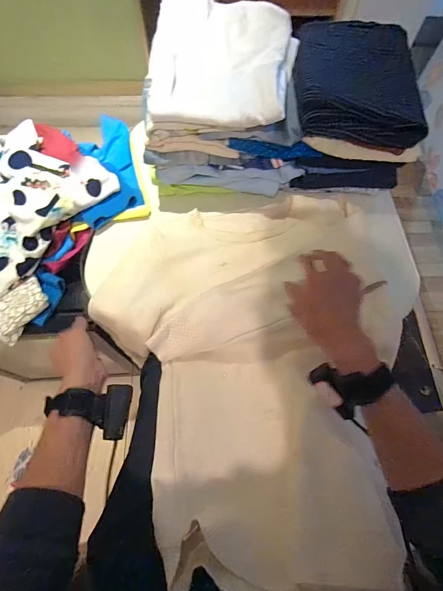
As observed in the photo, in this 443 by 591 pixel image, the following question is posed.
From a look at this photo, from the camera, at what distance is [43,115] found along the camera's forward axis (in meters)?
1.670

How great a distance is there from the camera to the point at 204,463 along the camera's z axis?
467 mm

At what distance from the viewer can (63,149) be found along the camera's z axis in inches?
27.82

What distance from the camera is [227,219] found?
23.69 inches

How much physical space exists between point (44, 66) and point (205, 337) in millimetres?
1764

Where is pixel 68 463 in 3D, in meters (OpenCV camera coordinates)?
(-0.176, 0.193, 0.368)

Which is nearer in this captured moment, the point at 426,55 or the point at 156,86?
the point at 156,86

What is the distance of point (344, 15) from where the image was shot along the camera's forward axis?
115.0cm

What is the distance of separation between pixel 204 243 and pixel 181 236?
1.72 inches

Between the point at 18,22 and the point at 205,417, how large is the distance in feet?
6.042

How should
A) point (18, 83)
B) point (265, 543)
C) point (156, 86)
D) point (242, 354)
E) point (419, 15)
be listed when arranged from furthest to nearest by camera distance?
point (18, 83) → point (419, 15) → point (242, 354) → point (156, 86) → point (265, 543)

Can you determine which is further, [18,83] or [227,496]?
[18,83]

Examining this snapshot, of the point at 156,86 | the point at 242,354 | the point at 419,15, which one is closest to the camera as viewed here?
the point at 156,86

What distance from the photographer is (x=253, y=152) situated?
1.755 feet

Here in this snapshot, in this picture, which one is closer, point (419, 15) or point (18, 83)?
point (419, 15)

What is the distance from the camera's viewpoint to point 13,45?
142.5 centimetres

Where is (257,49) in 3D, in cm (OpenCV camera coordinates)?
(5.7, -39.5, 50.5)

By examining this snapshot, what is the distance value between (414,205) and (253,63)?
3.891 feet

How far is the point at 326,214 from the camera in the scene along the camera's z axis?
1.878 ft

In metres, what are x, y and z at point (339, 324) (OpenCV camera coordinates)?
(0.148, 0.036, 0.398)

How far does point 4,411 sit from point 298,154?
114.4 cm

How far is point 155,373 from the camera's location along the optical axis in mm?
530

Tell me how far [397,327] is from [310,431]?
223 mm
